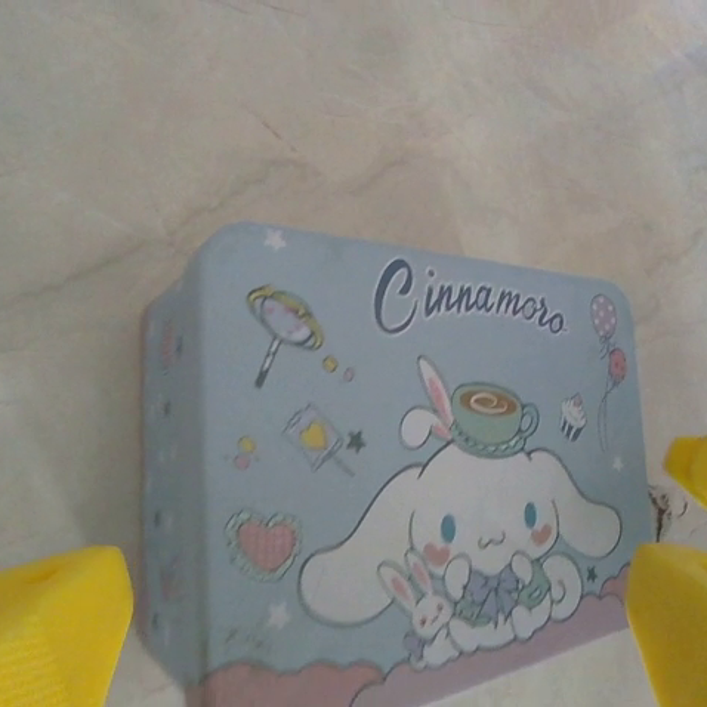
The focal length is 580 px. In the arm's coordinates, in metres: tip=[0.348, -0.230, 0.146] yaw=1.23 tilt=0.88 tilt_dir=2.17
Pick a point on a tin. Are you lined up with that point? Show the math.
Tin: at (382, 474)
Spot straight below the gripper: (246, 550)
Offset right in the picture ≈ 0.038 m
Offset up in the picture ≈ 0.018 m
Picture right, in the arm's axes = (cos(yaw), sin(yaw)) = (cos(1.23), sin(1.23)) = (0.334, 0.942)
Picture up, in the arm's axes = (-sin(yaw), cos(yaw)) = (-0.942, 0.334)
Move = offset right × picture right + offset up × picture up = 0.038 × (0.334, 0.942) + 0.018 × (-0.942, 0.334) = (-0.004, 0.042) m
Target = tip + move = (0.348, -0.230) + (-0.004, 0.042) = (0.344, -0.188) m
Distance to move = √((-0.004)² + 0.042²) = 0.042 m
Lined up (within 0.02 m)? 0.042 ≥ 0.02, so no
